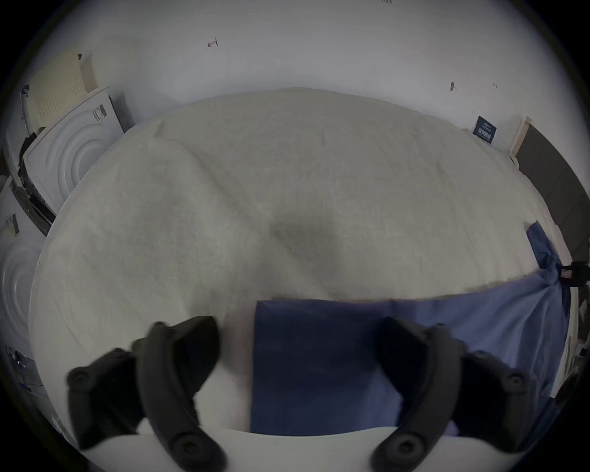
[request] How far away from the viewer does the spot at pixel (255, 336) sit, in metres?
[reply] Approximately 0.09 m
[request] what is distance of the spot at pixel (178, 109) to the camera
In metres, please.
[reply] Approximately 0.43 m
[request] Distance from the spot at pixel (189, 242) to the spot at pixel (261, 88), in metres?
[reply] Approximately 0.72 m
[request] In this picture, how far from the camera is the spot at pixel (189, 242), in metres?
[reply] Approximately 0.12 m
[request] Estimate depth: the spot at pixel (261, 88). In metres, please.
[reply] Approximately 0.52 m
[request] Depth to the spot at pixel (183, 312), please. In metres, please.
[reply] Approximately 0.09 m
